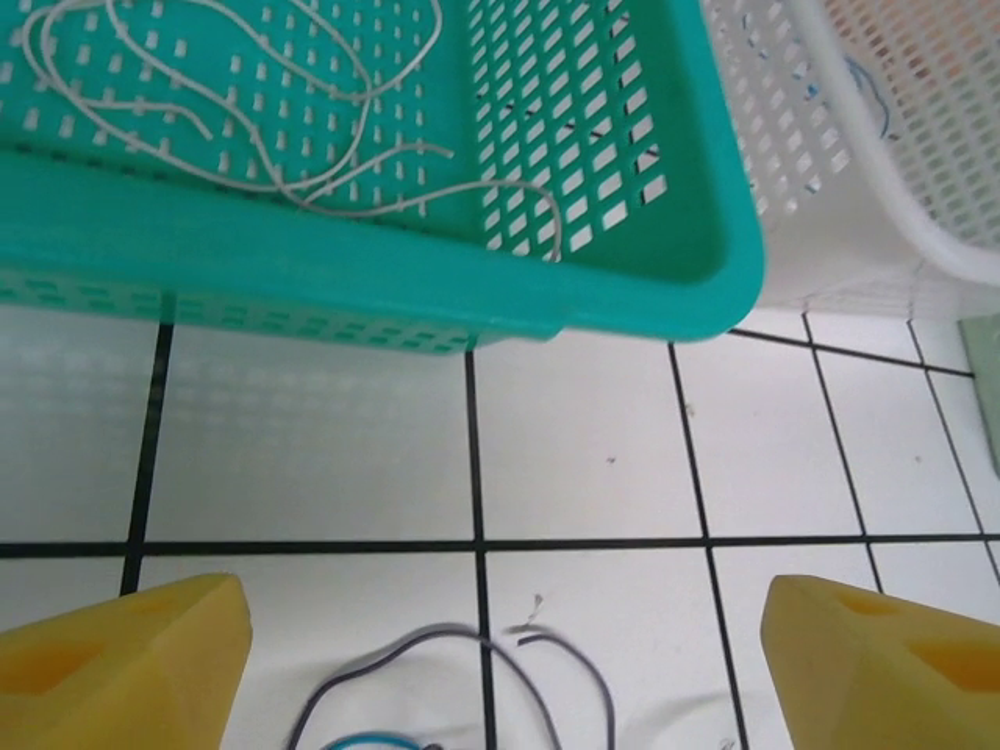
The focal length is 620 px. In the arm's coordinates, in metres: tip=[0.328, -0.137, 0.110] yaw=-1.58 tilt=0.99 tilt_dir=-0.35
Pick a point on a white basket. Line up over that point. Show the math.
White basket: at (852, 124)
Where the gripper would land: (341, 636)
Offset right in the image: about 0.126 m
Offset up in the image: about 0.154 m
Image right, in the arm's axes = (cos(yaw), sin(yaw)) = (cos(-1.58), sin(-1.58)) = (-0.009, -1.000)
Image up, in the arm's axes = (-sin(yaw), cos(yaw)) = (1.000, -0.009)
Move = offset right * image right + offset up * image up = 0.126 * (-0.009, -1.000) + 0.154 * (1.000, -0.009) = (0.153, -0.127) m
Target = tip + move = (0.328, -0.137) + (0.153, -0.127) = (0.481, -0.264) m
Distance to move = sqrt(0.153^2 + (-0.127)^2) = 0.199 m
Lined up to begin with (within 0.02 m)? 0.199 >= 0.02, so no
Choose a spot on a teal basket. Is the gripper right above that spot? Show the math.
Teal basket: at (616, 116)
Where the gripper would land: (341, 636)
Offset right in the image: about 0.045 m
Offset up in the image: about 0.140 m
Image right, in the arm's axes = (cos(yaw), sin(yaw)) = (cos(-1.58), sin(-1.58)) = (-0.009, -1.000)
Image up, in the arm's axes = (-sin(yaw), cos(yaw)) = (1.000, -0.009)
Move = offset right * image right + offset up * image up = 0.045 * (-0.009, -1.000) + 0.140 * (1.000, -0.009) = (0.140, -0.046) m
Target = tip + move = (0.328, -0.137) + (0.140, -0.046) = (0.468, -0.183) m
Distance to move = sqrt(0.140^2 + (-0.046)^2) = 0.147 m
Lined up (within 0.02 m)? 0.147 >= 0.02, so no
